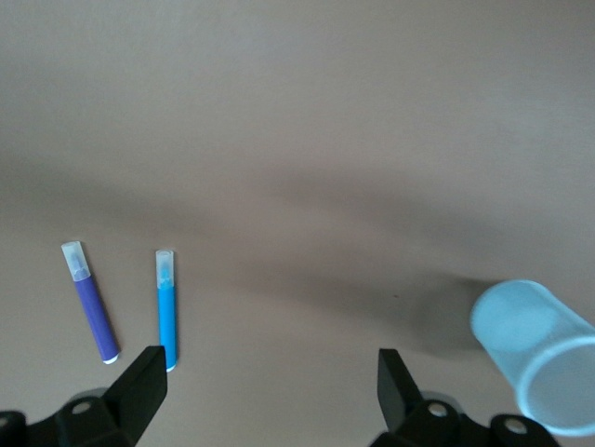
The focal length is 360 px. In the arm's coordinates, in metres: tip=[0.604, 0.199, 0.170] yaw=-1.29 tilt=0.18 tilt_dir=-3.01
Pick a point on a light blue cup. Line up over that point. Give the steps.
Light blue cup: pixel (540, 344)
Spot straight below the gripper: (291, 234)
Gap right in the picture ~ 0.189 m
Gap up in the picture ~ -0.060 m
Picture right, in the arm's axes = (cos(yaw), sin(yaw)) = (cos(-1.29), sin(-1.29)) = (0.277, -0.961)
Picture up, in the arm's axes = (-sin(yaw), cos(yaw)) = (0.961, 0.277)
Move = gap right * picture right + gap up * picture up = 0.189 * (0.277, -0.961) + (-0.060) * (0.961, 0.277) = (-0.005, -0.198) m
Goal = tip + move = (0.604, 0.199) + (-0.005, -0.198) = (0.599, 0.001) m
Length of the move = sqrt((-0.005)**2 + (-0.198)**2) = 0.198 m
Already lined up (within 0.02 m)? 0.198 >= 0.02, so no
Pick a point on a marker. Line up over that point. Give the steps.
Marker: pixel (72, 250)
Spot straight below the gripper: (291, 234)
Gap right in the picture ~ -0.204 m
Gap up in the picture ~ -0.013 m
Picture right, in the arm's axes = (cos(yaw), sin(yaw)) = (cos(-1.29), sin(-1.29)) = (0.277, -0.961)
Picture up, in the arm's axes = (-sin(yaw), cos(yaw)) = (0.961, 0.277)
Move = gap right * picture right + gap up * picture up = -0.204 * (0.277, -0.961) + (-0.013) * (0.961, 0.277) = (-0.069, 0.192) m
Goal = tip + move = (0.604, 0.199) + (-0.069, 0.192) = (0.535, 0.391) m
Length of the move = sqrt((-0.069)**2 + 0.192**2) = 0.204 m
Already lined up (within 0.02 m)? 0.204 >= 0.02, so no
